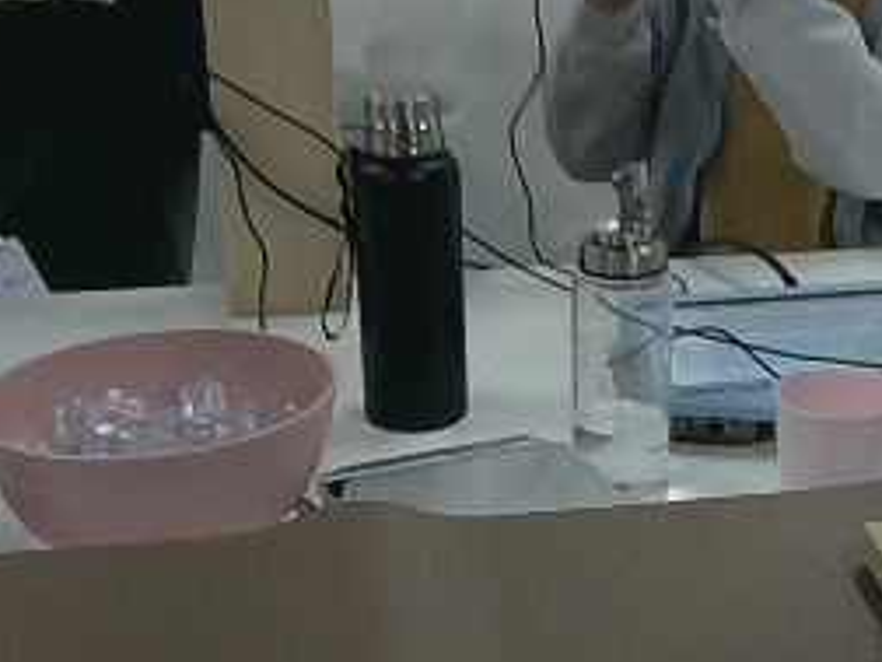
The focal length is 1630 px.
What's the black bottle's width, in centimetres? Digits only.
6.2

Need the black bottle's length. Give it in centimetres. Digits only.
19.7

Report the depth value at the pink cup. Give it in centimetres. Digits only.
88.3

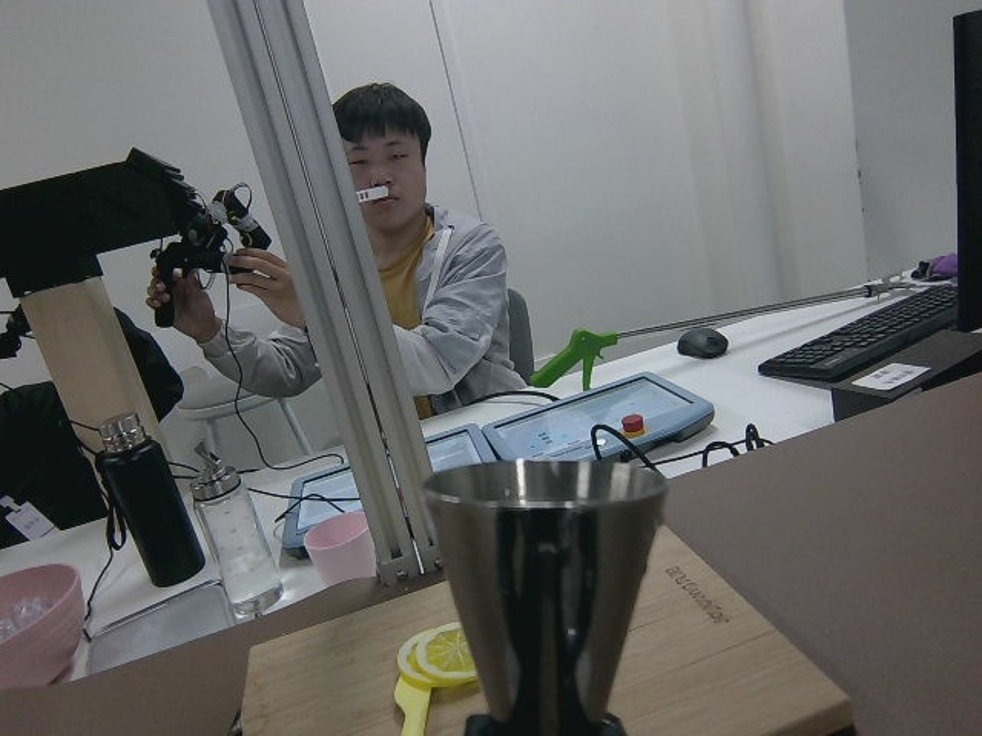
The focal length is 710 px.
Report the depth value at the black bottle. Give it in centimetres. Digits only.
88.3

